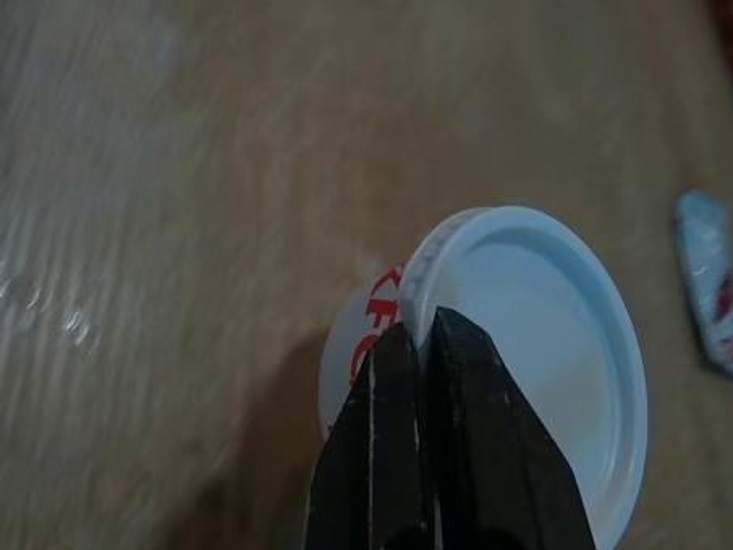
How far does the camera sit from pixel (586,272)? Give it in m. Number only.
0.140
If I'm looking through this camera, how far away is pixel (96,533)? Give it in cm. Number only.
13.9
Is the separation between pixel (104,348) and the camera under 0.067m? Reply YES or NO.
NO
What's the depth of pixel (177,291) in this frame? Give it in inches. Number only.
6.4
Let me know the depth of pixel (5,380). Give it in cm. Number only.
13.6
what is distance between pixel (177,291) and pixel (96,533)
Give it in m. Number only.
0.055
